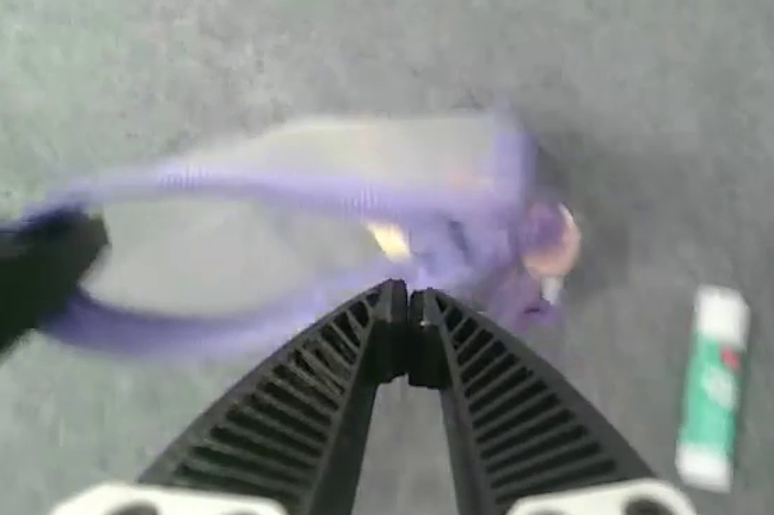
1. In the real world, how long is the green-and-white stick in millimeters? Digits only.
89
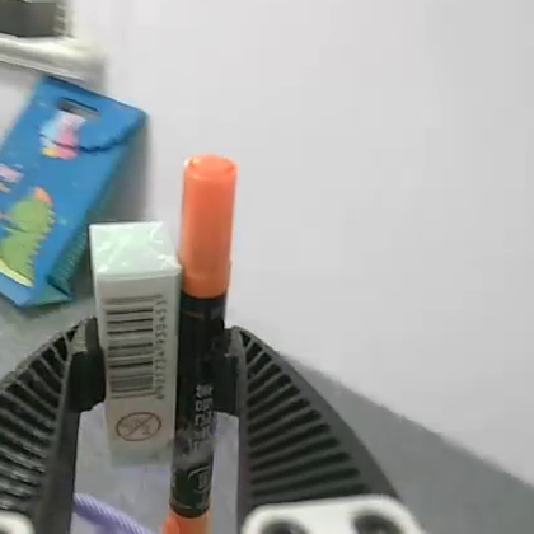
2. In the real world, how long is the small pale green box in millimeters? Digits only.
57
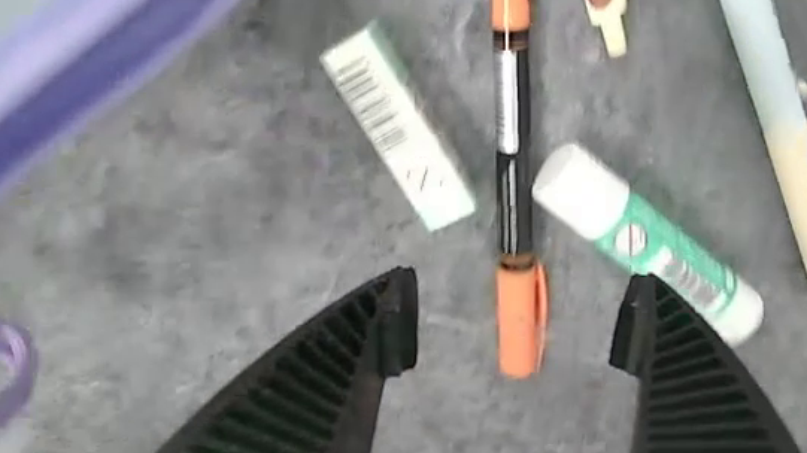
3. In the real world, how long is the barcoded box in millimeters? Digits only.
62
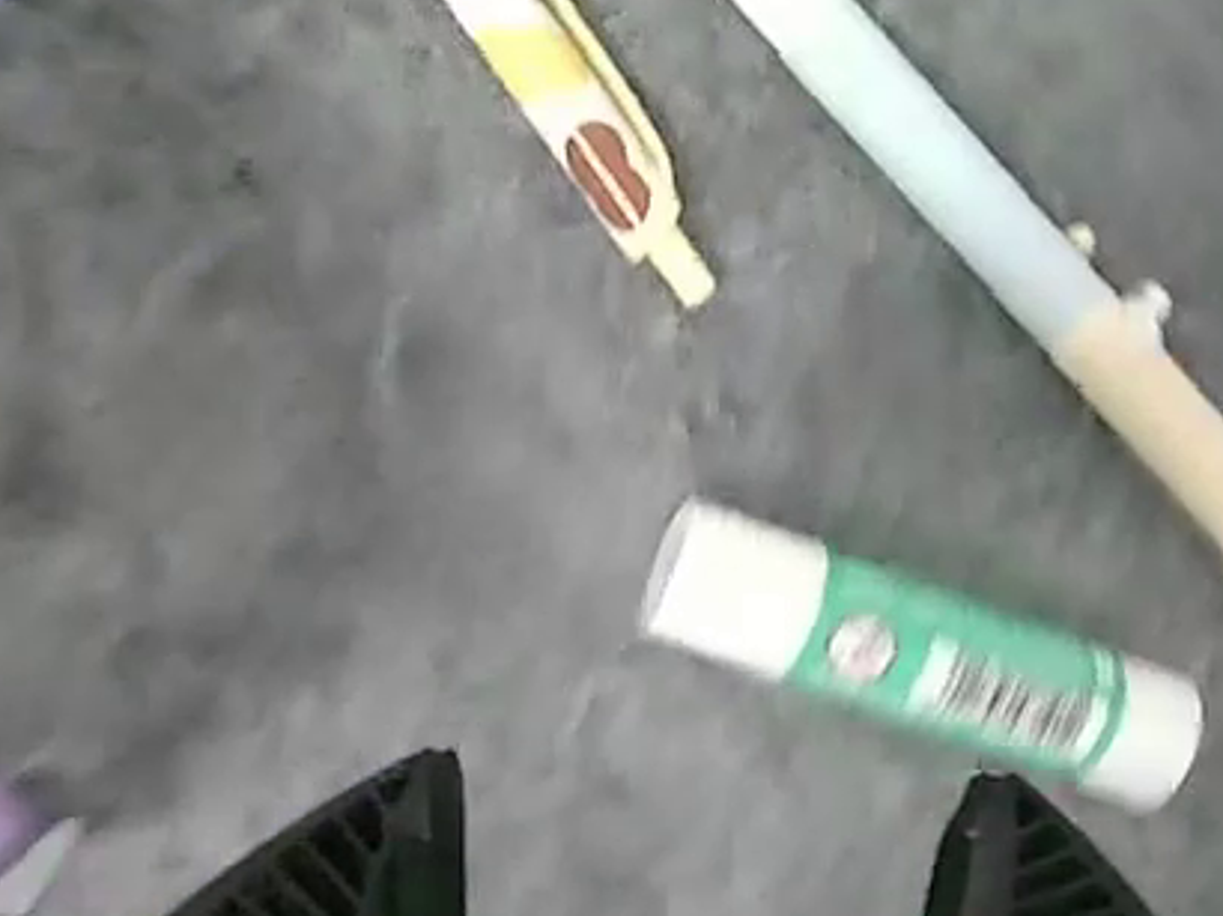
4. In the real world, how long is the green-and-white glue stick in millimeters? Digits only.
89
